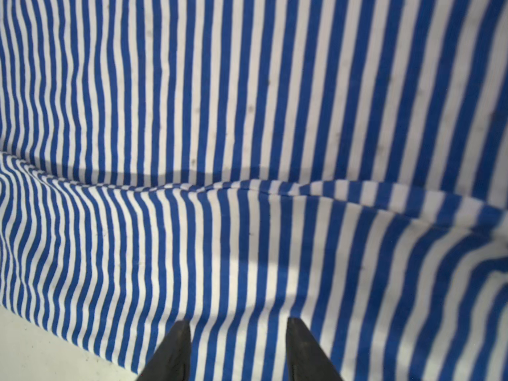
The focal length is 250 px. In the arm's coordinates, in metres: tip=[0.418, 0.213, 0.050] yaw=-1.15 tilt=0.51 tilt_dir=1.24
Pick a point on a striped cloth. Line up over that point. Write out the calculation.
Striped cloth: at (238, 156)
Spot straight below the gripper: (257, 291)
Offset right in the picture: about -0.010 m
Offset up in the picture: about 0.064 m
Picture right, in the arm's axes = (cos(yaw), sin(yaw)) = (cos(-1.15), sin(-1.15)) = (0.408, -0.913)
Picture up, in the arm's axes = (-sin(yaw), cos(yaw)) = (0.913, 0.408)
Move = offset right * picture right + offset up * picture up = -0.010 * (0.408, -0.913) + 0.064 * (0.913, 0.408) = (0.054, 0.035) m
New position = tip + move = (0.418, 0.213) + (0.054, 0.035) = (0.472, 0.248) m
Length of the move = sqrt(0.054^2 + 0.035^2) = 0.064 m
Lined up before the move (within 0.02 m)? 0.064 >= 0.02, so no
